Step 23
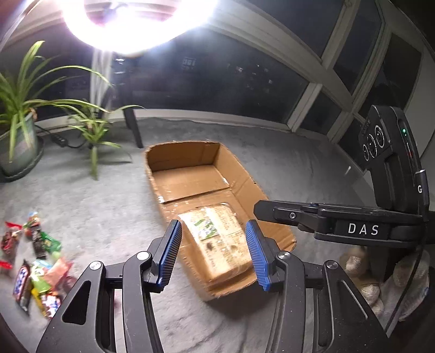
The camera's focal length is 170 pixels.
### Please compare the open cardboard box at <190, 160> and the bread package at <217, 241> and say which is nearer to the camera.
The bread package.

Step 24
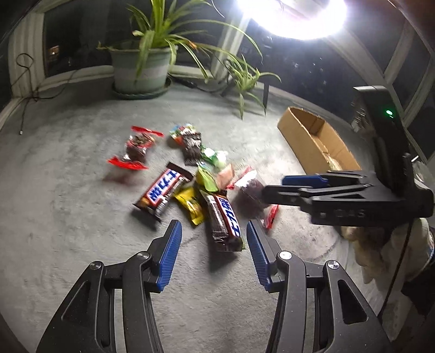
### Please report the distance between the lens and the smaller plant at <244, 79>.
12.7 inches.

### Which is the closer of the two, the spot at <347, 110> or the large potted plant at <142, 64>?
The large potted plant at <142, 64>.

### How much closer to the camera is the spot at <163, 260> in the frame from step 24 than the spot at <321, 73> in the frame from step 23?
18.8 inches.

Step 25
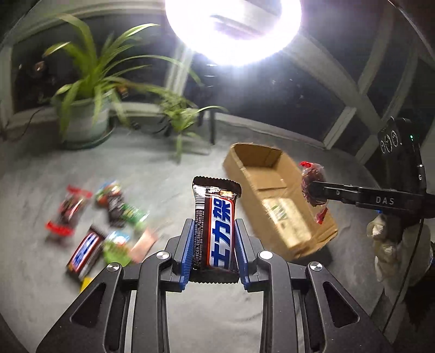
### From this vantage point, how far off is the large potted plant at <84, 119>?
9.5 inches.

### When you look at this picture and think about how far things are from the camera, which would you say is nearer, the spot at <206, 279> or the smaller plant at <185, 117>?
The spot at <206, 279>.

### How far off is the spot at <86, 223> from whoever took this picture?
7.6 inches.

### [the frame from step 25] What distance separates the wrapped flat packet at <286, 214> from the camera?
11.1 inches.

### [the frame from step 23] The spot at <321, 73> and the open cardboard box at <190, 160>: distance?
29.7 inches.

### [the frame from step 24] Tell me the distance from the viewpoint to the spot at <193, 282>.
5.9 inches.

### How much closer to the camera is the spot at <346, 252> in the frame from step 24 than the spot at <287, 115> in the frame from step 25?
16.8 inches.

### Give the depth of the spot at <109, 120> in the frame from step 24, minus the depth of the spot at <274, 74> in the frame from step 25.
-9.2 inches.

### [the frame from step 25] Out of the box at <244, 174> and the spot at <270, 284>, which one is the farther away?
The box at <244, 174>.

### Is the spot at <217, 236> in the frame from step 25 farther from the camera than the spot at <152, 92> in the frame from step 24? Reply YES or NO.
NO.

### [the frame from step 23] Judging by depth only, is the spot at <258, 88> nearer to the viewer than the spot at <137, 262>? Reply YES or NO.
NO.

